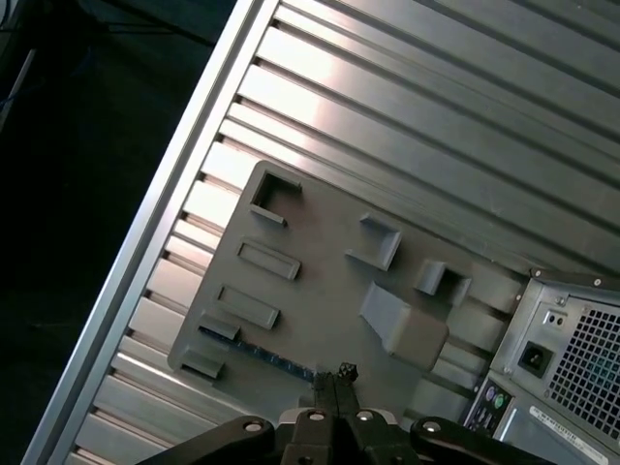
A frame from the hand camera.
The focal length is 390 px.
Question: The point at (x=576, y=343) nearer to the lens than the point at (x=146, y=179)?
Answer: Yes

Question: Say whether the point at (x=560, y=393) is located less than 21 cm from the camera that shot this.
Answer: No

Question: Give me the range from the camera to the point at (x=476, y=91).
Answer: Approximately 35.6 cm

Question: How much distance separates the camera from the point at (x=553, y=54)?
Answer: Approximately 35.4 cm

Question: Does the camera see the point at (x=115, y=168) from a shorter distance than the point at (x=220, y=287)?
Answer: No

